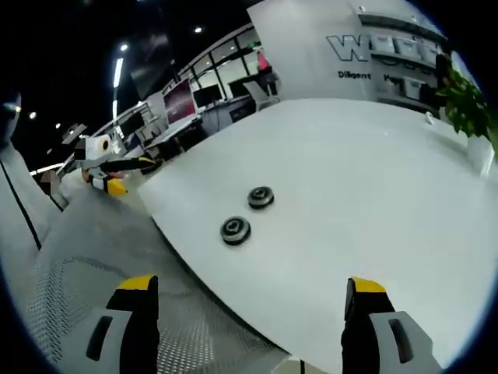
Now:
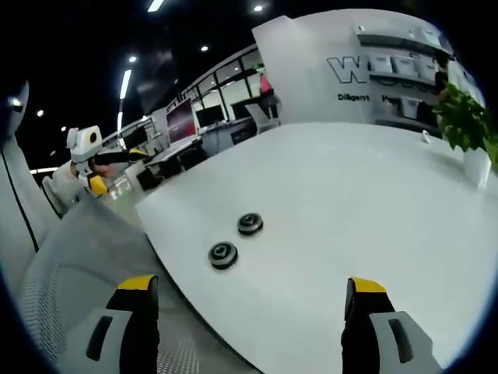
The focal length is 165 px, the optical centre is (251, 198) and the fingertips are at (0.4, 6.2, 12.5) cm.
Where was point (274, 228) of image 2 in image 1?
[284, 203]
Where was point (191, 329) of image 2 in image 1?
[204, 311]
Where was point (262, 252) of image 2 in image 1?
[274, 227]
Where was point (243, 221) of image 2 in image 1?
[254, 195]
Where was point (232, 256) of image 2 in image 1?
[245, 232]
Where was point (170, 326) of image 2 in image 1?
[181, 311]
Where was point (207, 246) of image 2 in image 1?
[218, 223]
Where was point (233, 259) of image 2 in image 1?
[246, 235]
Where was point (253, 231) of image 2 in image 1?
[264, 204]
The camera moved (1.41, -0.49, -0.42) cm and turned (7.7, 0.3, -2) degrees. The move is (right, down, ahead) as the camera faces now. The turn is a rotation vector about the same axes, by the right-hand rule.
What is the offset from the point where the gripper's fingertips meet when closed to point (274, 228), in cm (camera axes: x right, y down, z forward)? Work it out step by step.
In image 1: (284, 203)
Lens distortion: small
Without the rotation = (284, 203) rotated by (-7.7, -0.3, 2) degrees = (283, 227)
Parallax in x = 283 - 274 = 9 px, too small to triangulate
Depth by eye ≈ 26.5 cm
Right of the camera ≈ 3.8 cm
Down from the camera ≈ 5.0 cm
Offset = (right, down, depth) - fingertips = (3.8, 5.0, 26.5) - (0.4, 6.2, 12.5) = (3.4, -1.2, 14.0) cm
Between the fingers? no
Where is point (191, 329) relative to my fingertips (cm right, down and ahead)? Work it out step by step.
In image 1: (204, 311)
Lens distortion: too large to triangulate
Depth by eye ≈ 14.7 cm
Right of the camera ≈ -7.5 cm
Down from the camera ≈ 16.4 cm
Offset = (right, down, depth) - fingertips = (-7.5, 16.4, 14.7) - (0.4, 6.2, 12.5) = (-7.9, 10.2, 2.2) cm
Between the fingers? no
